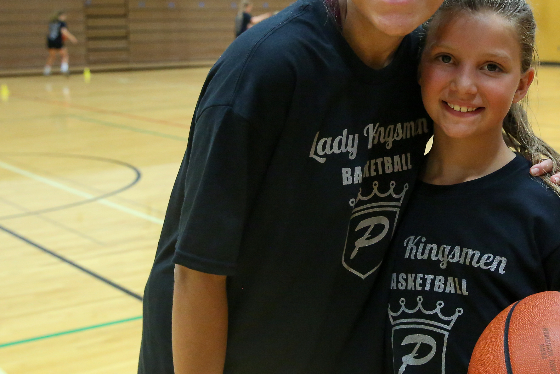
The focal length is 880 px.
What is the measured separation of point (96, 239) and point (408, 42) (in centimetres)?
446

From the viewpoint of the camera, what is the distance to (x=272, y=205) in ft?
4.34

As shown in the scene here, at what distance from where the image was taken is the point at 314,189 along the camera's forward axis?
4.41ft

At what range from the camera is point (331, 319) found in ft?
4.64

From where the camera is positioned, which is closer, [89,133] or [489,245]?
[489,245]

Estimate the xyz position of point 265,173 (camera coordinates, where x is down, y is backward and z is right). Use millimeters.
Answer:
(-21, -1311, -20)

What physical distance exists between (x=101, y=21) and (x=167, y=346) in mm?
19640

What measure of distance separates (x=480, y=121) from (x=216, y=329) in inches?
21.2

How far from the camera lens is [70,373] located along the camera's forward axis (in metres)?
3.70

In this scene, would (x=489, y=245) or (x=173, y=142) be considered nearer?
(x=489, y=245)

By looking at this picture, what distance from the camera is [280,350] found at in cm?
139

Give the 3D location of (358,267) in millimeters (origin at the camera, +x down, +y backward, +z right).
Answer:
(130, -1444, 129)

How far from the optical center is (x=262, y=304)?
4.47ft

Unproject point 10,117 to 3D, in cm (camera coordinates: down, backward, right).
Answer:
(-93, -1212, -353)

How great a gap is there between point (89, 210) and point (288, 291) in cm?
535

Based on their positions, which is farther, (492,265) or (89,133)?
(89,133)

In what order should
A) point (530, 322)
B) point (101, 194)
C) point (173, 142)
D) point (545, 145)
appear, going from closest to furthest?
1. point (530, 322)
2. point (545, 145)
3. point (101, 194)
4. point (173, 142)

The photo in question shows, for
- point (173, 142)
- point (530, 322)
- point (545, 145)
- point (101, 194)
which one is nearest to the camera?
point (530, 322)

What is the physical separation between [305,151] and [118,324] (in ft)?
10.1

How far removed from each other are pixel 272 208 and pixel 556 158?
59cm

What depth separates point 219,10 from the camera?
21299 mm

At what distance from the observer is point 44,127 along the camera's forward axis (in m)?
11.0

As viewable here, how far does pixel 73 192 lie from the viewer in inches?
283
